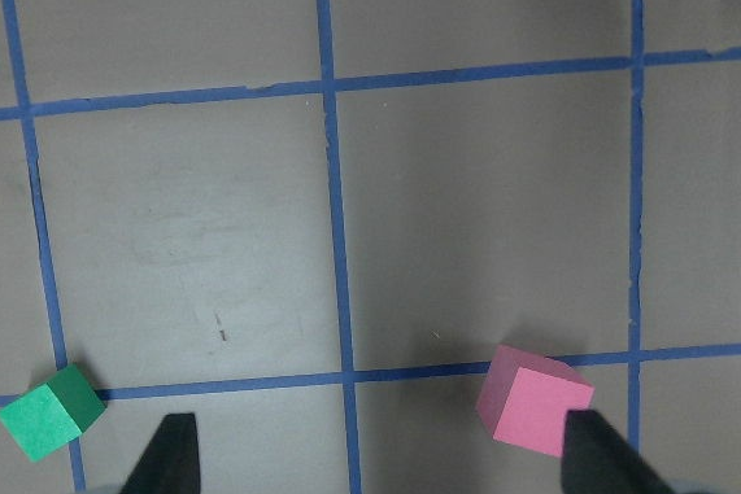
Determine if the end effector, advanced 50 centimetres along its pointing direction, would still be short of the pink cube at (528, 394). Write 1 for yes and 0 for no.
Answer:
0
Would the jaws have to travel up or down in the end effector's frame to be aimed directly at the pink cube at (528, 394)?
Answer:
Down
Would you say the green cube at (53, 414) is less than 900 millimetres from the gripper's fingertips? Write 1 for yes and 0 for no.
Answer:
1
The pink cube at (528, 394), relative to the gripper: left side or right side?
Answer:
Right!
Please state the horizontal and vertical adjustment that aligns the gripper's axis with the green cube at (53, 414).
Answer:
Left by 23.2 centimetres / down by 12.7 centimetres
